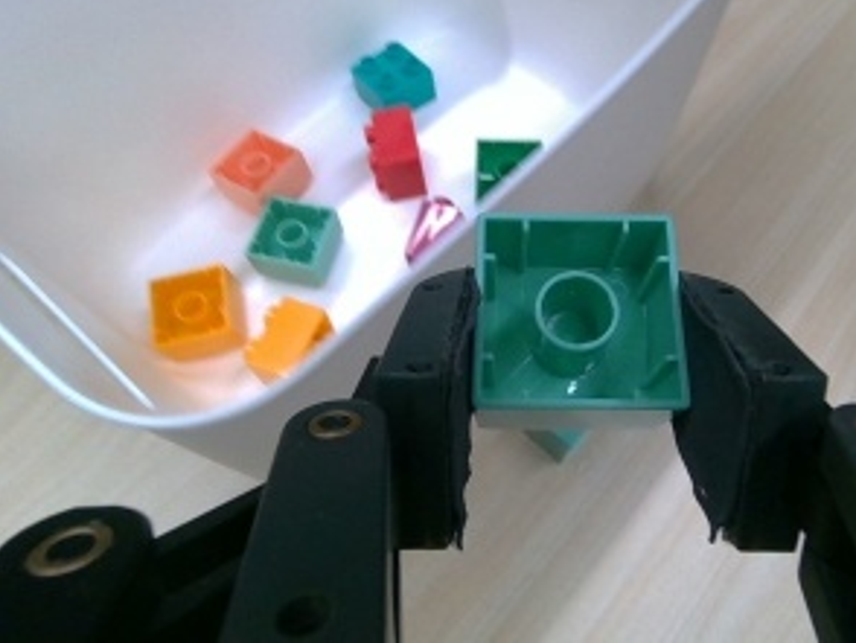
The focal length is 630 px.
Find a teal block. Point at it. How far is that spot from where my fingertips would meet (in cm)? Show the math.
Where the fingertips would meet: pixel (578, 329), depth ≈ 11.2 cm
Teal block: pixel (295, 242), depth ≈ 27.8 cm
Ahead = object depth - fingertip depth = 27.8 - 11.2 = 16.6 cm
Right of the fingertips ≈ -10.9 cm
Down from the fingertips ≈ -2.8 cm
Total distance = sqrt(ahead^2 + right^2 + down^2) = sqrt(16.6^2 + (-10.9)^2 + (-2.8)^2) = 20.1 cm
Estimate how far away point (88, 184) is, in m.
0.252
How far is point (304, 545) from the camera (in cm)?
5.2
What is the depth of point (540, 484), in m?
0.262
